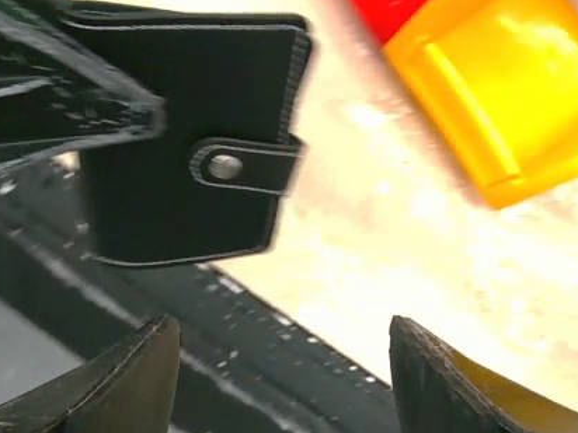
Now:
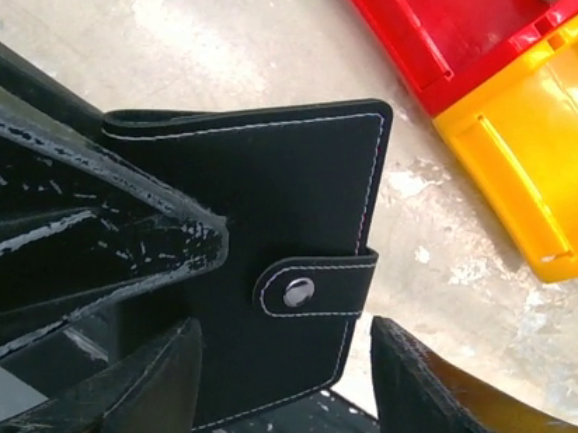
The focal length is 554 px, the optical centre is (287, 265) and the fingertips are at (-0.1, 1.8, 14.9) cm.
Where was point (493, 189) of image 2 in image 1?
[444, 117]
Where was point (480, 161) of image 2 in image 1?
[430, 88]
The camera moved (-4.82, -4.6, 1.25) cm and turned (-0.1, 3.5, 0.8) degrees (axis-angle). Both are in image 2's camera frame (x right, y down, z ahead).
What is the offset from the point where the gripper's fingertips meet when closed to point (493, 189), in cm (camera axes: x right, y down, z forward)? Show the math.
Same point in image 1: (444, 117)
Lens distortion: small
With the camera's turn undone = (444, 117) rotated by (0.1, -3.5, -0.8) degrees = (406, 116)
Shift in x = 406 - 493 = -87 px
Pixels from centre = 406 - 287 = 119 px
Depth = (focal length × move right - pixels from centre × move ahead) / shift = (554 × (-4.82) - 119 × 1.25) / (-87) = (-2670.28 - 148.75) / (-87) = -2819.03 / (-87) = 32.4 cm
Right of the camera = (x - centre x) × depth / focal length = (493 - 287) × 32.4 / 554 = 12.0 cm
Down from the camera = (y - centre y) × depth / focal length = (189 - 265) × 32.4 / 554 = -4.4 cm
From the fingertips = (right, down, depth) - fingertips = (12.0, -4.4, 32.4) - (-0.1, 1.8, 14.9) = (12.1, -6.2, 17.5) cm
Between the fingers? no
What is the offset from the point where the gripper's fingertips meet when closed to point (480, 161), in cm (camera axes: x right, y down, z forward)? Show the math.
Same point in image 1: (430, 88)
Lens distortion: small
With the camera's turn undone = (430, 88) rotated by (0.1, -3.5, -0.8) degrees = (392, 88)
Shift in x = 392 - 480 = -88 px
Pixels from centre = 392 - 287 = 105 px
Depth = (focal length × move right - pixels from centre × move ahead) / shift = (554 × (-4.82) - 105 × 1.25) / (-88) = (-2670.28 - 131.25) / (-88) = -2801.53 / (-88) = 31.8 cm
Right of the camera = (x - centre x) × depth / focal length = (480 - 287) × 31.8 / 554 = 11.1 cm
Down from the camera = (y - centre y) × depth / focal length = (161 - 265) × 31.8 / 554 = -6.0 cm
From the fingertips = (right, down, depth) - fingertips = (11.1, -6.0, 31.8) - (-0.1, 1.8, 14.9) = (11.2, -7.8, 16.9) cm
Between the fingers? no
